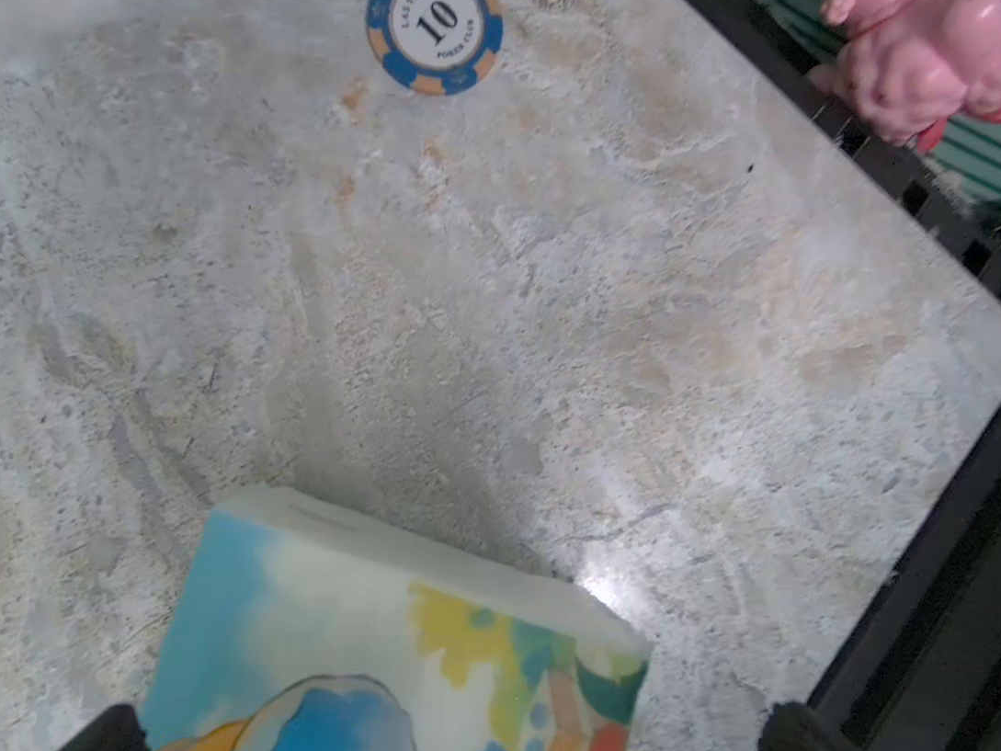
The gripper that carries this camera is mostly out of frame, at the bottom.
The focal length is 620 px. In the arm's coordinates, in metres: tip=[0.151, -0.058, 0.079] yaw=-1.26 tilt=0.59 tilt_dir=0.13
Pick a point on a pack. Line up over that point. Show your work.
Pack: pixel (362, 606)
Where the gripper would land: (428, 679)
Offset right in the picture ~ -0.013 m
Offset up in the picture ~ 0.014 m
Picture right, in the arm's axes = (cos(yaw), sin(yaw)) = (cos(-1.26), sin(-1.26)) = (0.306, -0.952)
Picture up, in the arm's axes = (-sin(yaw), cos(yaw)) = (0.952, 0.306)
Move = offset right * picture right + offset up * picture up = -0.013 * (0.306, -0.952) + 0.014 * (0.952, 0.306) = (0.009, 0.017) m
Target = tip + move = (0.151, -0.058) + (0.009, 0.017) = (0.160, -0.041) m
Distance to move = sqrt(0.009**2 + 0.017**2) = 0.019 m
Lined up already (within 0.02 m)? 0.019 < 0.02, so yes
